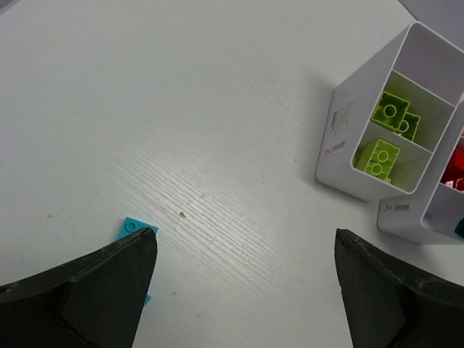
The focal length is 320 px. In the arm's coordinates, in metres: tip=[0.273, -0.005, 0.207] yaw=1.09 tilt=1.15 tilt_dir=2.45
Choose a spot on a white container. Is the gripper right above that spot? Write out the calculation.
White container: at (419, 67)
Where the gripper would land: (170, 254)
Gap right in the picture ≈ 0.250 m
Gap up in the picture ≈ 0.214 m
Picture right, in the arm's axes = (cos(yaw), sin(yaw)) = (cos(1.09), sin(1.09)) = (0.462, 0.887)
Picture up, in the arm's axes = (-sin(yaw), cos(yaw)) = (-0.887, 0.462)
Move = gap right * picture right + gap up * picture up = 0.250 * (0.462, 0.887) + 0.214 * (-0.887, 0.462) = (-0.074, 0.321) m
Goal = tip + move = (0.273, -0.005) + (-0.074, 0.321) = (0.199, 0.316) m
Distance to move = sqrt((-0.074)^2 + 0.321^2) = 0.329 m
Lined up (within 0.02 m)? 0.329 >= 0.02, so no
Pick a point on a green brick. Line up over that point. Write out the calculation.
Green brick: at (377, 155)
Where the gripper would land: (170, 254)
Gap right in the picture ≈ 0.209 m
Gap up in the picture ≈ 0.111 m
Picture right, in the arm's axes = (cos(yaw), sin(yaw)) = (cos(1.09), sin(1.09)) = (0.462, 0.887)
Picture up, in the arm's axes = (-sin(yaw), cos(yaw)) = (-0.887, 0.462)
Move = gap right * picture right + gap up * picture up = 0.209 * (0.462, 0.887) + 0.111 * (-0.887, 0.462) = (-0.002, 0.237) m
Goal = tip + move = (0.273, -0.005) + (-0.002, 0.237) = (0.271, 0.232) m
Distance to move = sqrt((-0.002)^2 + 0.237^2) = 0.237 m
Already lined up (within 0.02 m)? 0.237 >= 0.02, so no
